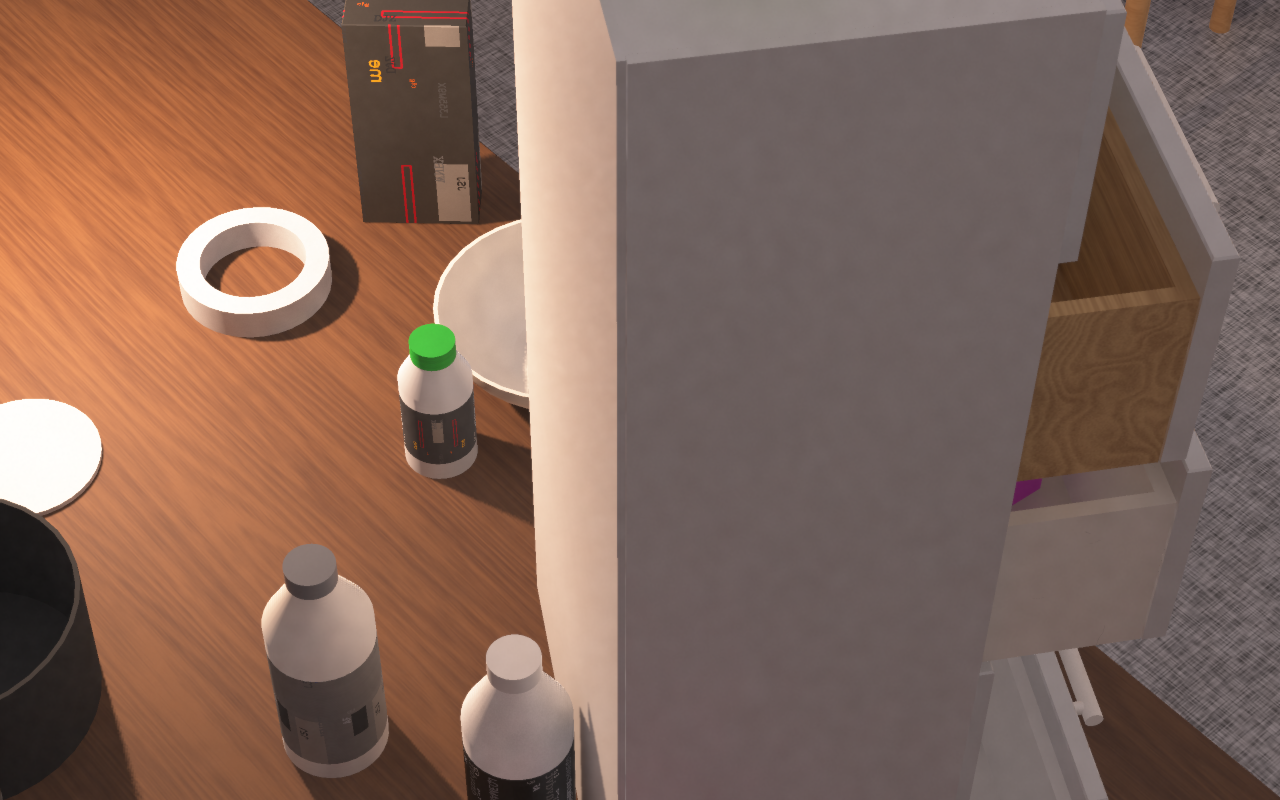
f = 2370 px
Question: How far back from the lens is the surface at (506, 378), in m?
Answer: 1.64m

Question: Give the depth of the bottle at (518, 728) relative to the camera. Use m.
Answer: 1.28m

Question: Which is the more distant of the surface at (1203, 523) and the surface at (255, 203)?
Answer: The surface at (1203, 523)

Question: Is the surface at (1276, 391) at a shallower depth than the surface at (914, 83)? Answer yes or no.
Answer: No

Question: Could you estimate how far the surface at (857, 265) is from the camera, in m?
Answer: 0.91m

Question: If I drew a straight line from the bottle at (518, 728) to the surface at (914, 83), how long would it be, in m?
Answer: 0.55m

